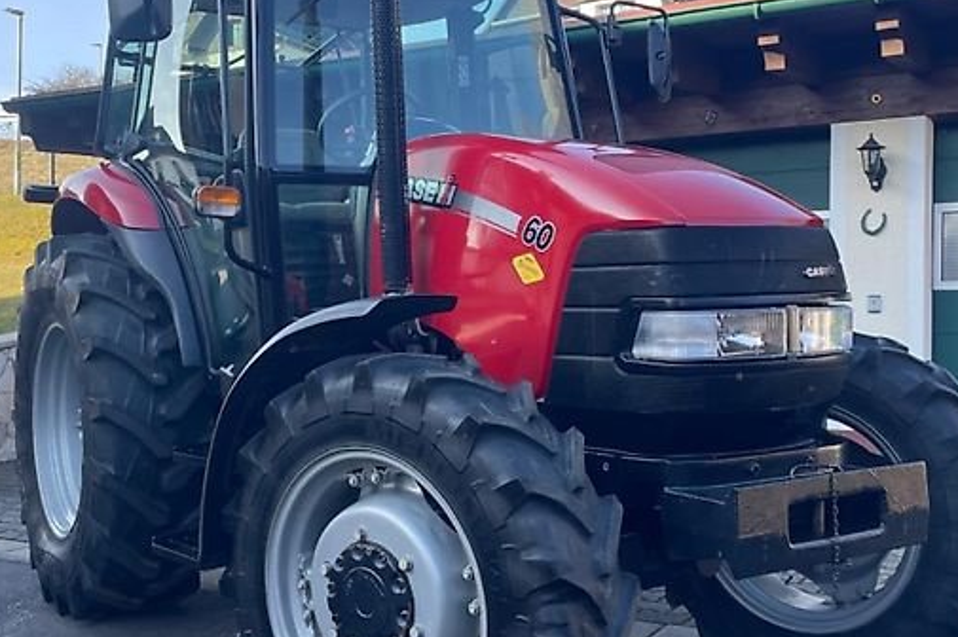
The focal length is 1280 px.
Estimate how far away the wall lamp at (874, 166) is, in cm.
828.9
